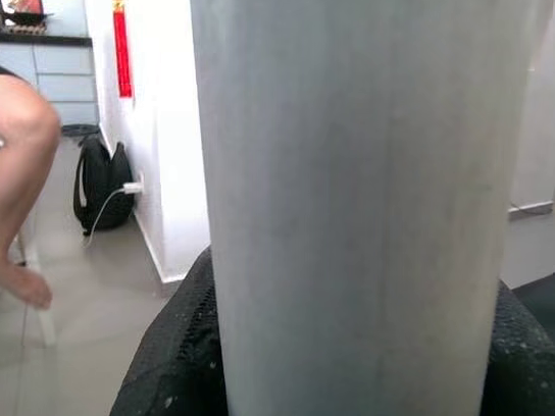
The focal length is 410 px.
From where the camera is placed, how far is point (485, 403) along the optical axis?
0.200ft

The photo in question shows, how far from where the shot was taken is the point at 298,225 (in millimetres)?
51

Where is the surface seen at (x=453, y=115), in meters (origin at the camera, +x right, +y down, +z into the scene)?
(0.020, -0.010, 0.045)

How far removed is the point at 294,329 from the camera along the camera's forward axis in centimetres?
5.3

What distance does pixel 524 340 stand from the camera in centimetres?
6.1

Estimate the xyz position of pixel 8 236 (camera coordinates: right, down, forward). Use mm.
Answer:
(-615, 63, 967)

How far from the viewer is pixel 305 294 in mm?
52

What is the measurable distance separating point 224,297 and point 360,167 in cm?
2.6

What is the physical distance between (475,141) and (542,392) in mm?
36

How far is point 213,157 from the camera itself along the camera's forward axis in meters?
0.06

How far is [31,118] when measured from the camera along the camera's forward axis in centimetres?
92.3

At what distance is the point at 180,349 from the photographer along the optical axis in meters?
0.06

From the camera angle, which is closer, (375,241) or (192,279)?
(375,241)

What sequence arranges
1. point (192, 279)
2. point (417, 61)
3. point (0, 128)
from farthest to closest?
point (0, 128)
point (192, 279)
point (417, 61)

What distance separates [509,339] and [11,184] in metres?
1.07

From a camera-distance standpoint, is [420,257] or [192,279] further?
[192,279]

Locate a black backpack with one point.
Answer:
(103,184)

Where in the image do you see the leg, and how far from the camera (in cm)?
(358,198), 4.8 cm
